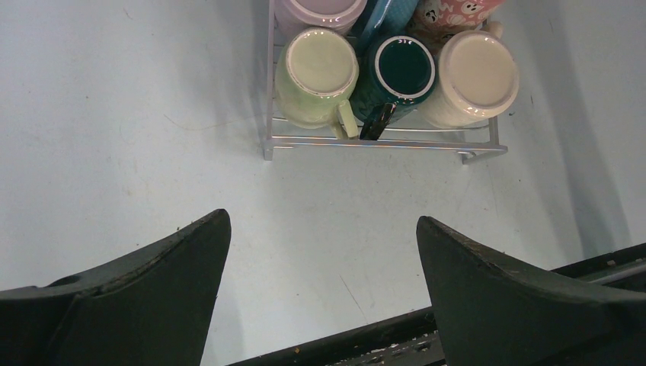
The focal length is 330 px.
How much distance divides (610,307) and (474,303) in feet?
0.15

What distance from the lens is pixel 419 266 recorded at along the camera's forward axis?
1.534ft

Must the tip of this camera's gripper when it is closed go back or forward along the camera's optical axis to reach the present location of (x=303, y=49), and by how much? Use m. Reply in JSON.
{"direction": "forward", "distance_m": 0.176}

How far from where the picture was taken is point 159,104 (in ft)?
1.39

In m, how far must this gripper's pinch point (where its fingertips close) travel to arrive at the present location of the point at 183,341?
0.07

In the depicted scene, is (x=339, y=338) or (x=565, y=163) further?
(x=565, y=163)

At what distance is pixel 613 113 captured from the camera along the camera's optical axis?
555mm

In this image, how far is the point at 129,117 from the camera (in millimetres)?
414

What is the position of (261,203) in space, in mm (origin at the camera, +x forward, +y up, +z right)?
(435, -25, -84)

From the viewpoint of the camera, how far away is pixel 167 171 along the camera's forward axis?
0.42 m

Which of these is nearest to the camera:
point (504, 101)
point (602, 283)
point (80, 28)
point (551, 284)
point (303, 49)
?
point (551, 284)

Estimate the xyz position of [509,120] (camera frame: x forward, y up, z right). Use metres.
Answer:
(0.516, 0.101, 0.293)

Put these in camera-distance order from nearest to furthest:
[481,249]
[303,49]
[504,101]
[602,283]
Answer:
[481,249] → [303,49] → [504,101] → [602,283]

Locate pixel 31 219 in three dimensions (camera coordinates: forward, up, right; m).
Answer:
(0.383, -0.041, -0.347)

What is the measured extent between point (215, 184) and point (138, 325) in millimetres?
363

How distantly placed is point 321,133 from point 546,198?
0.37 meters

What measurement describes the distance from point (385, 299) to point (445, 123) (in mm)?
249

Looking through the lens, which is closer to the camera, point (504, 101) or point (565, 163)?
point (504, 101)

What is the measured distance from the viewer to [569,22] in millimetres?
555

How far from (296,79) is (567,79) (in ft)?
1.63

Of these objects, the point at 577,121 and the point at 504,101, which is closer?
the point at 504,101

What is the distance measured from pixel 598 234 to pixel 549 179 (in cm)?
12.4

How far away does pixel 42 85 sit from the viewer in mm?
399

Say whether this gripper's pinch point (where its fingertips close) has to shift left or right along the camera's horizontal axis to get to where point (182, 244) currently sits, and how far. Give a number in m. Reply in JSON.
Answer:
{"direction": "left", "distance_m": 0.044}

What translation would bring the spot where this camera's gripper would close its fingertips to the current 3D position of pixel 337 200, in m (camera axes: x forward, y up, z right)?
(0.304, -0.005, 0.019)

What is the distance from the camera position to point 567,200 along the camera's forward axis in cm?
52.3

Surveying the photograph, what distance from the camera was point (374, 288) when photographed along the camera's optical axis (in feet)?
1.48
